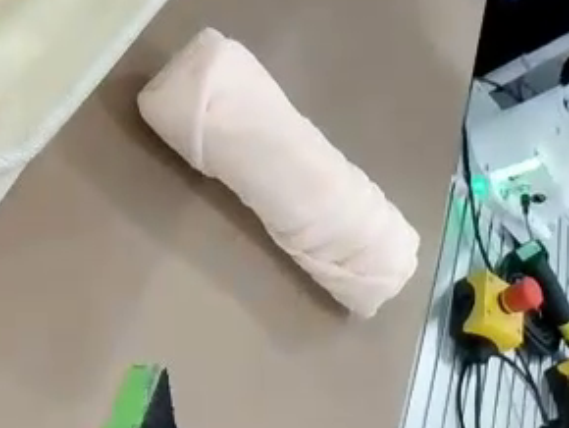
How wide does the pale pink towel located at column 216, row 107 measure?
[A] 6.1 centimetres [B] 3.4 centimetres
[A] 6.1 centimetres
What is the depth value of the pale pink towel located at column 216, row 107?
[A] 56.8 centimetres [B] 39.5 centimetres
[B] 39.5 centimetres
Longest side of the pale pink towel located at column 216, row 107 — how long?
[A] 4.6 centimetres [B] 9.7 centimetres [C] 20.4 centimetres
[C] 20.4 centimetres
